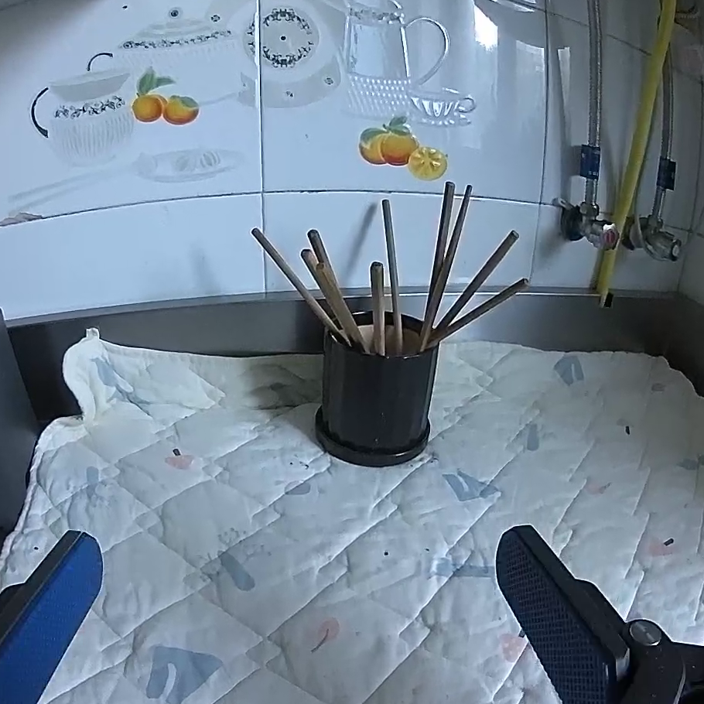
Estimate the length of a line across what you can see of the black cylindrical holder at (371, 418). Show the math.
Real span ≈ 9.8 cm
Edge pixels: (321, 396), (428, 408)
Apparent span = sqrt((428 - 321)^2 + (408 - 396)^2) = 108 px
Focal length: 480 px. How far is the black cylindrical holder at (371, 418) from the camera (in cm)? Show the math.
Depth = focal length * real span / apparent span = 480 * 9.8 / 108 = 43.6 cm
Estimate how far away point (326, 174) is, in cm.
45.0
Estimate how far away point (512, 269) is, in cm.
53.3
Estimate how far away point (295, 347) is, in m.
0.511
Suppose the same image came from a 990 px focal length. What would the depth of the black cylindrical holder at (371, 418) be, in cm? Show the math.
Depth = focal length * real span / apparent span = 990 * 9.8 / 108 = 89.8 cm
